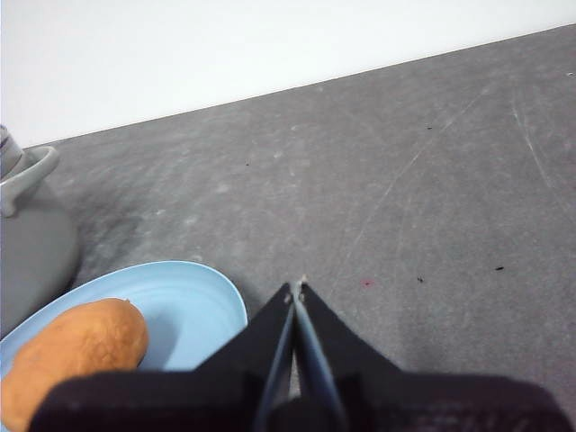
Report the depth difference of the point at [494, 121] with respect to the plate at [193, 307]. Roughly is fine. ~13 centimetres
